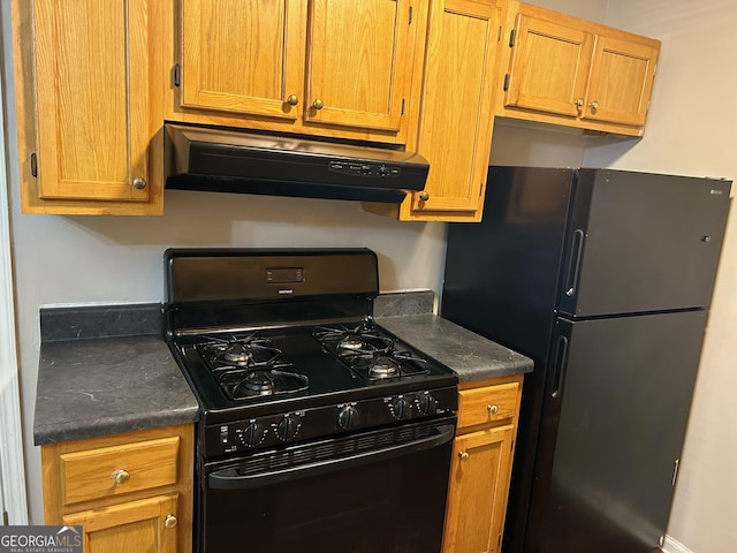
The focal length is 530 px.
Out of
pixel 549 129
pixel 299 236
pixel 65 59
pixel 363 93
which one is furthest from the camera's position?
pixel 549 129

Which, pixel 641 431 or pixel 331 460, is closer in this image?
pixel 331 460

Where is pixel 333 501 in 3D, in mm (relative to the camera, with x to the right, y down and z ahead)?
(-104, 665, 1569)

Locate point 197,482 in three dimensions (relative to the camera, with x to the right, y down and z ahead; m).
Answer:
(-0.46, 0.55, 1.42)

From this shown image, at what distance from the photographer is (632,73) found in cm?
228

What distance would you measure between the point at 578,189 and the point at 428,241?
0.74 m

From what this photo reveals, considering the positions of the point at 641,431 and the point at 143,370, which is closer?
the point at 143,370

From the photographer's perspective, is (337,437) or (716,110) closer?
(337,437)

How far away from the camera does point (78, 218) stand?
173 centimetres

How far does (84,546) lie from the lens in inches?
52.4

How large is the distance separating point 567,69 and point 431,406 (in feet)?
4.72

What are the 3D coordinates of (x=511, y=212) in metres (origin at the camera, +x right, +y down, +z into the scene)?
(0.56, -0.25, 2.06)

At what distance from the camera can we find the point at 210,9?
4.86 ft

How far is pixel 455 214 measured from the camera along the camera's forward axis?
2.03 meters

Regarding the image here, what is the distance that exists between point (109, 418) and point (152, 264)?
696 millimetres

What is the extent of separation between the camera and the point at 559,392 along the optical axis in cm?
188

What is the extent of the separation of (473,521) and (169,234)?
59.7 inches

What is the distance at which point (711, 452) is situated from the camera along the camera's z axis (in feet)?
7.29

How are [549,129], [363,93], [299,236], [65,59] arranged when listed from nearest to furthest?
1. [65,59]
2. [363,93]
3. [299,236]
4. [549,129]

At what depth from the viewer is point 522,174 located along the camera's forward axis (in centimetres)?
201

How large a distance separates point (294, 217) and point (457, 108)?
2.40 ft

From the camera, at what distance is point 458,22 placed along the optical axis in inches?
72.7

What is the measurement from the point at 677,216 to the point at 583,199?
442mm
